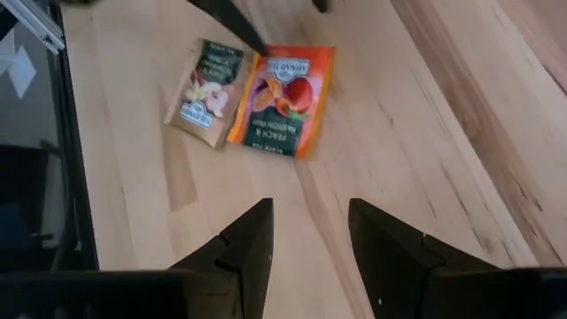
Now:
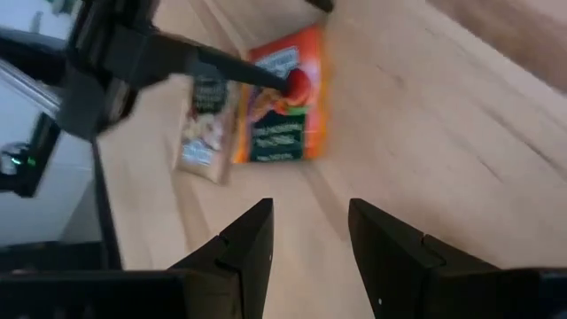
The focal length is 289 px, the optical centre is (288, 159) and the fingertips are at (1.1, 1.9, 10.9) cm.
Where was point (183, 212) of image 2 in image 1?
[169, 169]
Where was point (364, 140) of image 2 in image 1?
[346, 158]
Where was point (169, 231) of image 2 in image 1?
[152, 181]
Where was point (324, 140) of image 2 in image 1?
[313, 147]
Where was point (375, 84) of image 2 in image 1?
[365, 117]
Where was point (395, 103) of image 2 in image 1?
[383, 137]
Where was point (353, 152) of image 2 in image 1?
[335, 165]
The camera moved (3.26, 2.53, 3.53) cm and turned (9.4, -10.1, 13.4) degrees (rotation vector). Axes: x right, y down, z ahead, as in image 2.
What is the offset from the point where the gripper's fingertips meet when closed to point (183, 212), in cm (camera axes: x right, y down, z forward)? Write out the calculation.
Same point in image 1: (169, 169)
Lens distortion: small
With the camera's turn undone = (169, 169) rotated by (-9.4, 10.1, -13.4) degrees = (233, 236)
Parallax in x = 233 − 183 = 50 px
Pixels from centre = 233 − 288 = -55 px
Depth = (focal length × move right − pixels from centre × move ahead) / parallax = (289 × 3.26 − (-55) × 3.53) / 50 = (942.14 − (-194.15)) / 50 = 1136.29 / 50 = 22.7 cm
Right of the camera = (x − centre x) × depth / focal length = (183 − 288) × 22.7 / 289 = -8.2 cm
Down from the camera = (y − centre y) × depth / focal length = (212 − 159) × 22.7 / 289 = 4.2 cm
From the fingertips = (right, down, depth) − fingertips = (-8.2, 4.2, 22.7) − (1.1, 1.9, 10.9) = (-9.3, 2.3, 11.8) cm
Between the fingers? no
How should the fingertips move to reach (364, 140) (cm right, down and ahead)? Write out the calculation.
Same point in image 1: (346, 158)
Lens distortion: small
With the camera's turn undone = (346, 158) rotated by (-9.4, 10.1, -13.4) degrees = (406, 186)
Parallax in y = 186 − 140 = 46 px
Pixels from centre = 186 − 159 = 27 px
Depth = (focal length × move down − pixels from centre × move ahead) / parallax = (289 × 2.53 − 27 × 3.53) / 46 = (731.17 − 95.31) / 46 = 635.86 / 46 = 13.8 cm
Right of the camera = (x − centre x) × depth / focal length = (364 − 288) × 13.8 / 289 = 3.6 cm
Down from the camera = (y − centre y) × depth / focal length = (140 − 159) × 13.8 / 289 = -0.9 cm
From the fingertips = (right, down, depth) − fingertips = (3.6, -0.9, 13.8) − (1.1, 1.9, 10.9) = (2.5, -2.8, 2.9) cm
Between the fingers? no
